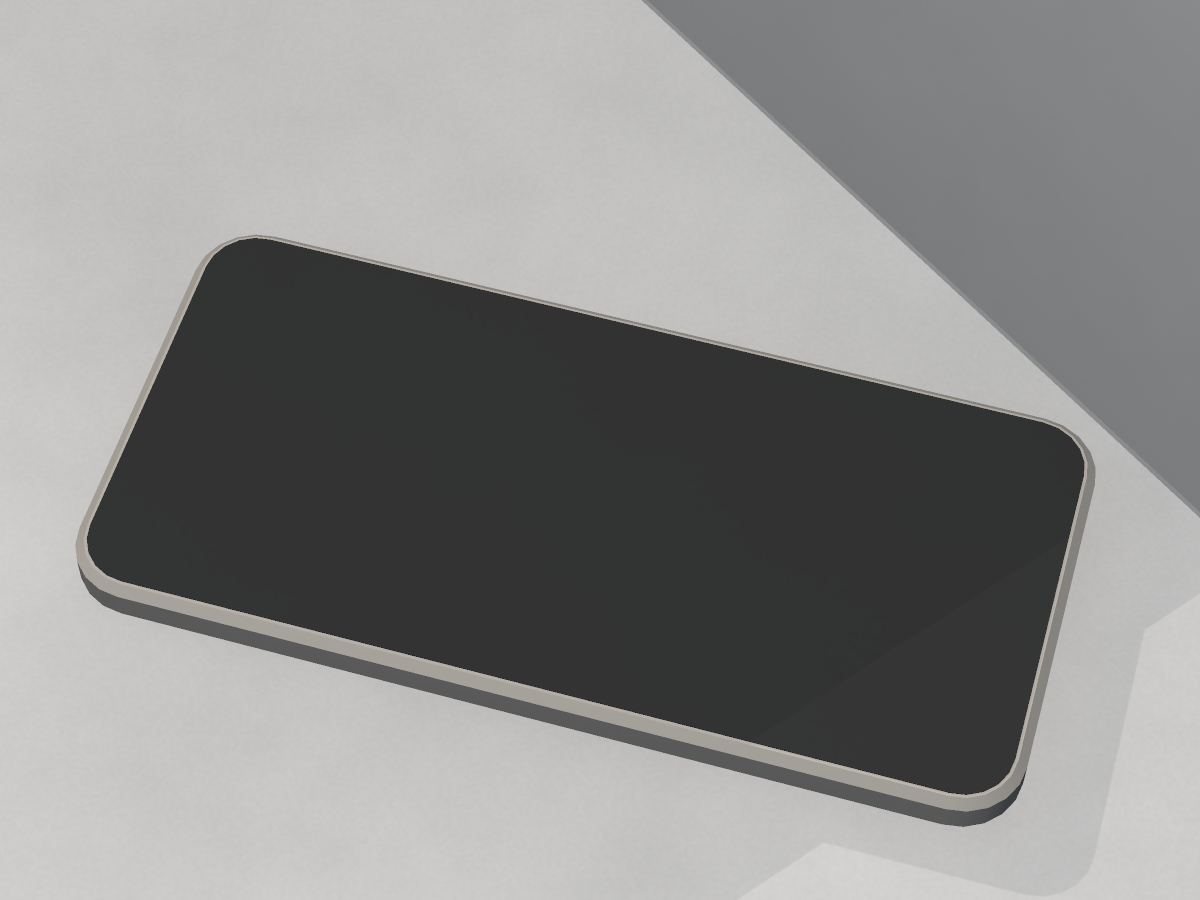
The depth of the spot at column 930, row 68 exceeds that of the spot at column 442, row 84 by 18.0 inches.
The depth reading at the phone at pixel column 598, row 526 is 19.5 inches.
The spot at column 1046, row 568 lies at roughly 19.3 inches from the camera.
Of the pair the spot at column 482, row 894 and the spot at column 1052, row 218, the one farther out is the spot at column 1052, row 218.
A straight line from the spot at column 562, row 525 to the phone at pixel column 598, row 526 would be 0.2 inches long.
